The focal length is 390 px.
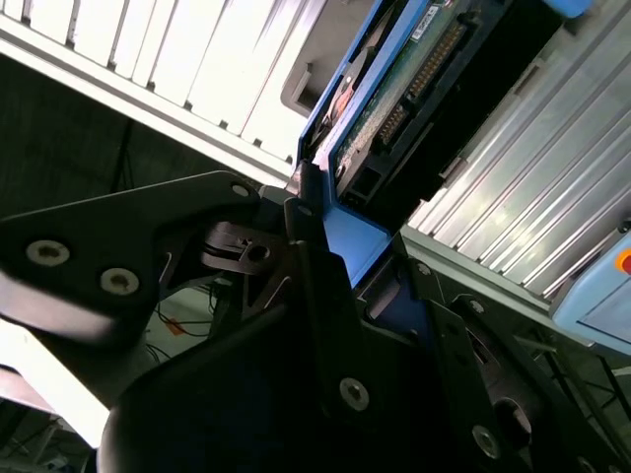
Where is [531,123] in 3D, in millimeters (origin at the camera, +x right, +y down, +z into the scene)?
(230, -117, 409)

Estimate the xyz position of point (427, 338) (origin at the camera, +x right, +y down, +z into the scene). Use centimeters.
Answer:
(2.7, 2.5, 9.3)

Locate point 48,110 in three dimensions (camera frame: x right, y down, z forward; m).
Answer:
(-0.817, -0.380, 1.188)

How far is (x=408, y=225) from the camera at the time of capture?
1.560 feet

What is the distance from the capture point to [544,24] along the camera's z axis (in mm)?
99

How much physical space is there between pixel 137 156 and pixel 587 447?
1.37m

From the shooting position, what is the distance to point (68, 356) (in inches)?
2.59

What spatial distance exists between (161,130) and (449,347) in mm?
402

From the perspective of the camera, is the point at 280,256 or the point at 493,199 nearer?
the point at 280,256

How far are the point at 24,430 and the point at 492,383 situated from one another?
7.864 feet

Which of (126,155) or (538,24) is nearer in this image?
(538,24)

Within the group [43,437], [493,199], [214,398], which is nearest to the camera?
[214,398]

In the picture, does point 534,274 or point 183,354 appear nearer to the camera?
point 183,354

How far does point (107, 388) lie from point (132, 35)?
0.40 m

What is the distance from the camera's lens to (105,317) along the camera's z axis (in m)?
0.06

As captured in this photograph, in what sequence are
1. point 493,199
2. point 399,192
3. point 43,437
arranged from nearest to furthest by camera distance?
1. point 399,192
2. point 493,199
3. point 43,437

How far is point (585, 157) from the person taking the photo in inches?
16.85

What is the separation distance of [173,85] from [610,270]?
21.21 inches

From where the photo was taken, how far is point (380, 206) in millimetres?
131

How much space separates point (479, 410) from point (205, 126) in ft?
1.30

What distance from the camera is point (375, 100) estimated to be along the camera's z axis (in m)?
0.14

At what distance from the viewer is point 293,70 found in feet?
1.24

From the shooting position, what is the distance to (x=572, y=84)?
1.272 feet
